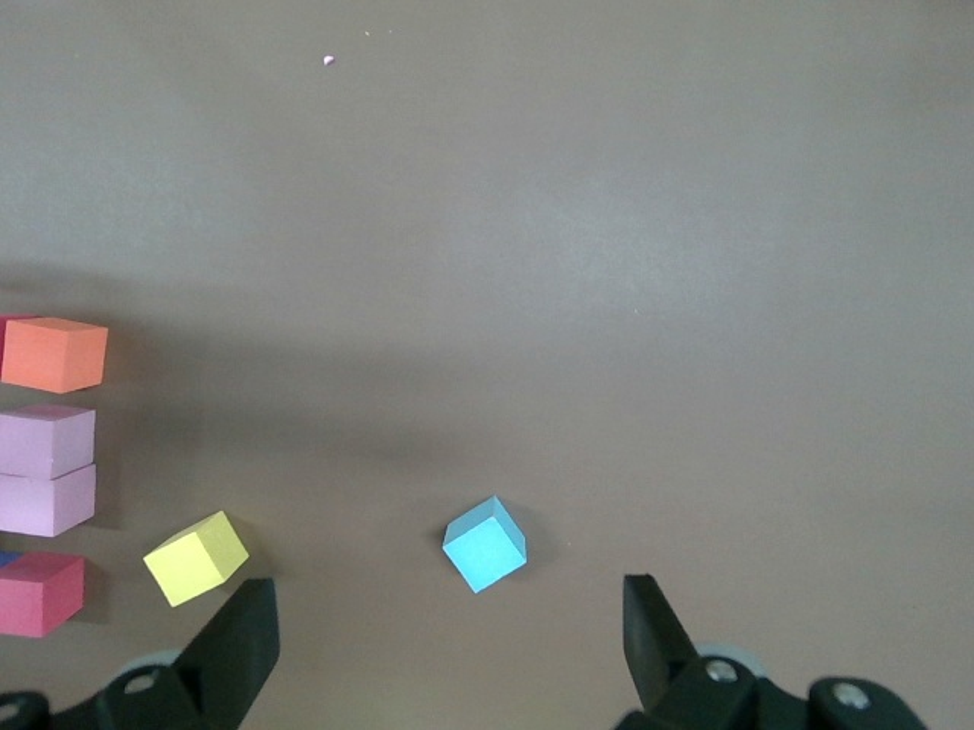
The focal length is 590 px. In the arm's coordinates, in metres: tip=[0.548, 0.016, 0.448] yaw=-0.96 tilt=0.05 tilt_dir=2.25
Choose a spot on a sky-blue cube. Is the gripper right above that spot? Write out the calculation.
Sky-blue cube: pixel (484, 546)
Going straight down, the gripper lands at: (497, 373)
Error right in the picture ≈ -0.013 m
Error up in the picture ≈ -0.165 m
Picture right, in the arm's axes = (cos(yaw), sin(yaw)) = (cos(-0.96), sin(-0.96)) = (0.574, -0.819)
Picture up, in the arm's axes = (-sin(yaw), cos(yaw)) = (0.819, 0.574)
Move = error right * picture right + error up * picture up = -0.013 * (0.574, -0.819) + (-0.165) * (0.819, 0.574) = (-0.143, -0.084) m
Goal = tip + move = (0.548, 0.016) + (-0.143, -0.084) = (0.405, -0.068) m
Length of the move = sqrt((-0.143)^2 + (-0.084)^2) = 0.166 m
Lined up (within 0.02 m)? 0.166 >= 0.02, so no
